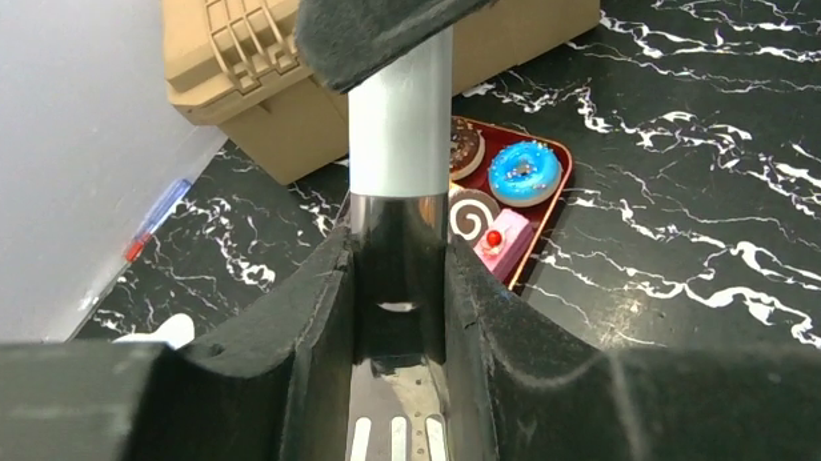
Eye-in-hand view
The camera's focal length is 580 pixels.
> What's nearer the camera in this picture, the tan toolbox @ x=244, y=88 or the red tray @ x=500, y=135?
the tan toolbox
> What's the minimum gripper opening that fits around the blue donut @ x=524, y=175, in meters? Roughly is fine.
0.07 meters
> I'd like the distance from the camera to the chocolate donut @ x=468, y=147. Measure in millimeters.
584 millimeters
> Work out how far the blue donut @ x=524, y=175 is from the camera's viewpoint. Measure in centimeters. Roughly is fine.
55 centimeters
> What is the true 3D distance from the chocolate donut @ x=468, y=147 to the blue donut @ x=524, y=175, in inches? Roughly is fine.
3 inches
